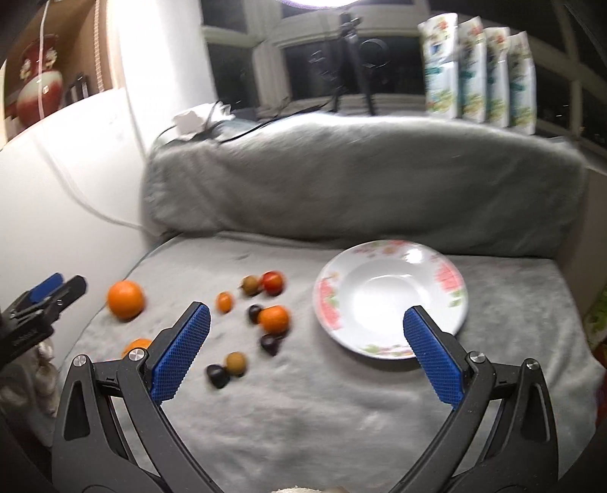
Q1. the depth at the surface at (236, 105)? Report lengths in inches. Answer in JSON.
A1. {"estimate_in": 32.3}

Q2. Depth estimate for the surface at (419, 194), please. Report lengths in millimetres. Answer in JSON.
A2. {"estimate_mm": 278}

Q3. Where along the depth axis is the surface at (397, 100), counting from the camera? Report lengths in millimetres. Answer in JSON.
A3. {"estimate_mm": 816}

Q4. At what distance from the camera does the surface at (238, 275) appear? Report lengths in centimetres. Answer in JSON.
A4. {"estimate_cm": 35.6}

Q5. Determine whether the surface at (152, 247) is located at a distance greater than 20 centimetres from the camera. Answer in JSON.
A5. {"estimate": true}

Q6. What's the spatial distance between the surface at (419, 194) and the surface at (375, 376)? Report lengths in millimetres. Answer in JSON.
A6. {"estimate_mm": 226}

